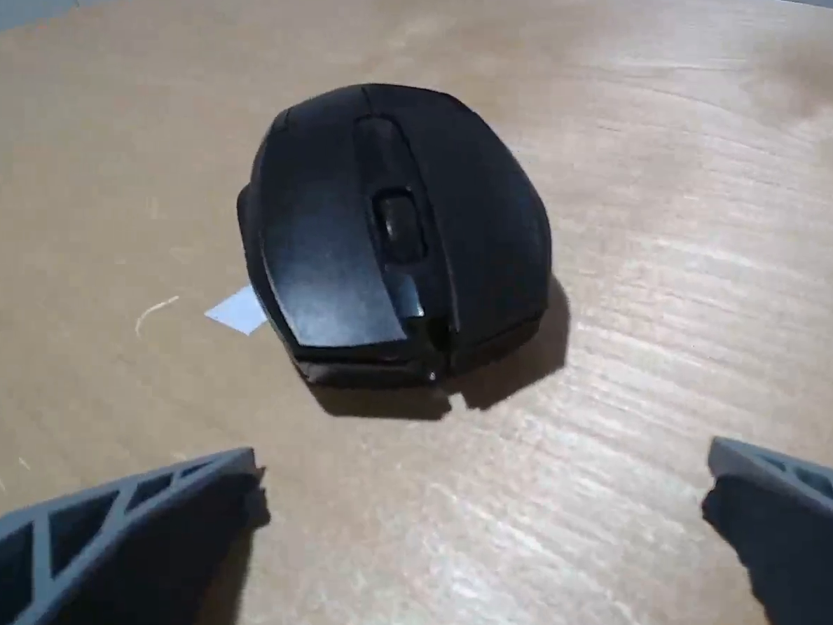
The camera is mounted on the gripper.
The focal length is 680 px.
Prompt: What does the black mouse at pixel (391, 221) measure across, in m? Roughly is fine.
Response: 0.06 meters

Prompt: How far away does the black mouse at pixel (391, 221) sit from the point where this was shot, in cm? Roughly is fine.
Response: 14 centimeters

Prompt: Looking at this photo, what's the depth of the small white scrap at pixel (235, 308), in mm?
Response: 159 millimeters

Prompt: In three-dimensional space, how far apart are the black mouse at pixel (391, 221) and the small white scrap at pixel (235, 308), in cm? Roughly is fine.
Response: 5 centimeters

